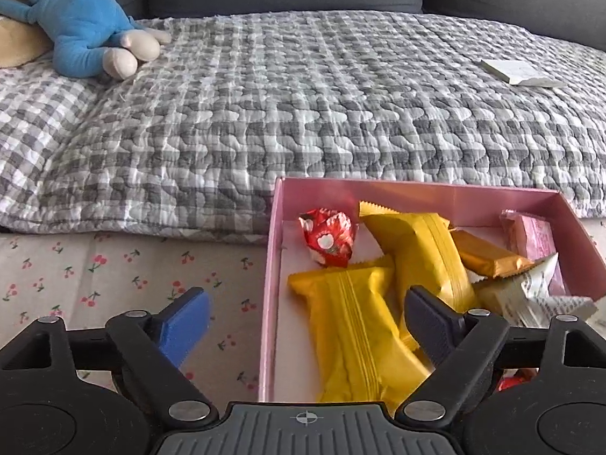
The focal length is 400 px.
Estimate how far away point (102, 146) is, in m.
0.348
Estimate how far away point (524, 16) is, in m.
0.731
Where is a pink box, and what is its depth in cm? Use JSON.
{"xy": [287, 360], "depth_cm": 23.5}
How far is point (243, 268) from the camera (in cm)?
30.8
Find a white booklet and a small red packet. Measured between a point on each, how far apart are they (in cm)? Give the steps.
White booklet: at (520, 73), depth ~ 45.1 cm
Small red packet: at (329, 233), depth ~ 27.2 cm
Difference in the image plane ~ 31.9 cm
Depth difference = 45.1 - 27.2 = 17.9 cm
Straight-line distance = sqrt(difference in the image plane**2 + depth difference**2) = sqrt(31.9**2 + 17.9**2) = 36.6 cm
